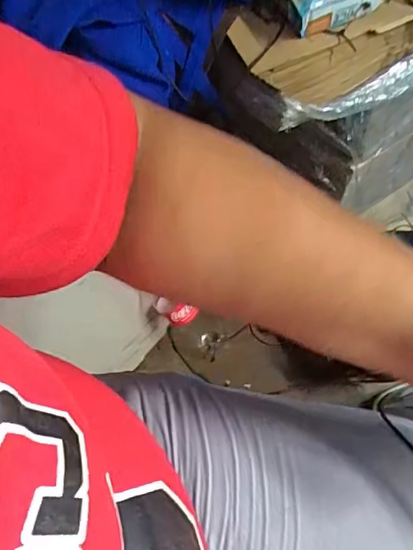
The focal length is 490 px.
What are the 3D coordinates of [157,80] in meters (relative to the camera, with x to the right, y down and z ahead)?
(-0.038, -0.154, 0.402)

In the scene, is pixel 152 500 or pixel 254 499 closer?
pixel 152 500

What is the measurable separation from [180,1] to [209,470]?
36.8cm

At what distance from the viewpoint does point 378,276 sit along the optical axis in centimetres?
22.5

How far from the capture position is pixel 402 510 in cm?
27.6

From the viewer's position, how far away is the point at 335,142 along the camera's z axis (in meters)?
0.560

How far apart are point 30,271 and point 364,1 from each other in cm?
37.8

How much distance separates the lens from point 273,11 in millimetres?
433

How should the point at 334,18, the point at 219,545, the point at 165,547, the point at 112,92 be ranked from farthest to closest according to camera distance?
the point at 334,18 > the point at 219,545 > the point at 112,92 > the point at 165,547

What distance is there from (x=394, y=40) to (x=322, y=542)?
0.424m

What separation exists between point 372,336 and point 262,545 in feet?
0.472

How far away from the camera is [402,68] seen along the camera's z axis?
466 mm

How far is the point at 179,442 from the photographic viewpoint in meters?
0.308

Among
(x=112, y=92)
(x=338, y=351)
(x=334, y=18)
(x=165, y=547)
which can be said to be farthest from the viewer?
(x=334, y=18)

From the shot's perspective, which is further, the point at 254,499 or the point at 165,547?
the point at 254,499

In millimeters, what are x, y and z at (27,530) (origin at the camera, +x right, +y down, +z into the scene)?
(-45, 64, 121)

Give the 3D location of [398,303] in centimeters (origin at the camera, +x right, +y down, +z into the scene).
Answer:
(9.0, 1.4, 22.5)

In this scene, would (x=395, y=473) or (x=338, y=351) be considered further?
(x=395, y=473)

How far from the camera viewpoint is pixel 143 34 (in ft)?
1.361

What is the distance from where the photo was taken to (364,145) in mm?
522

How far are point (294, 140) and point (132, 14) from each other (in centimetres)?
25.2

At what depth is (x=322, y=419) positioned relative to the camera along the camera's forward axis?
31.9 cm

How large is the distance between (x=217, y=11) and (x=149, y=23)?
60 mm
